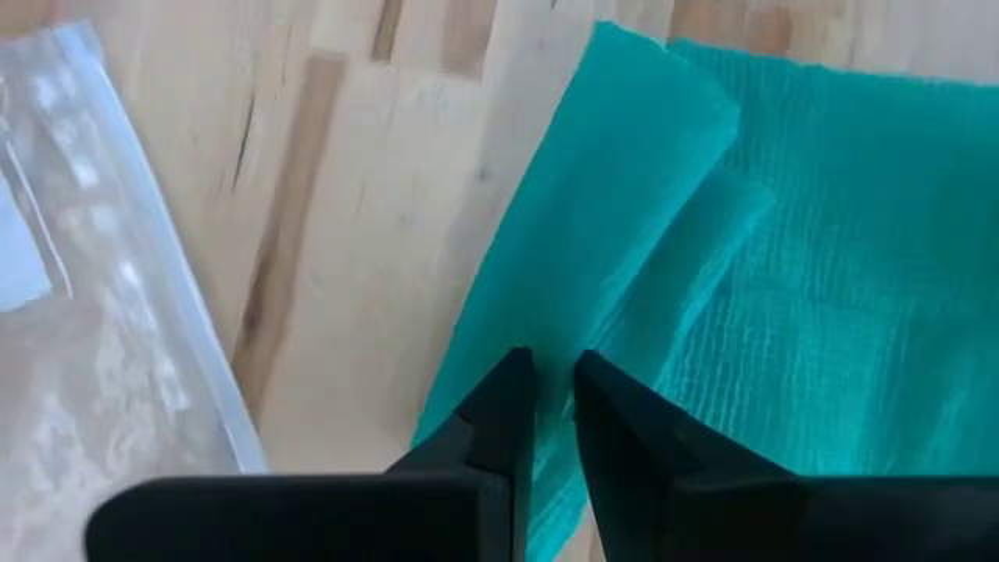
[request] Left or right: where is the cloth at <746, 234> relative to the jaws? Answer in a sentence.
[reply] To bring the tool in line with the cloth at <746, 234>, nudge it right.
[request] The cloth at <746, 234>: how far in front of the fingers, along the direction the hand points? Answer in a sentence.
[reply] The gripper's remaining advance to be level with the cloth at <746, 234> is 1.0 centimeters.
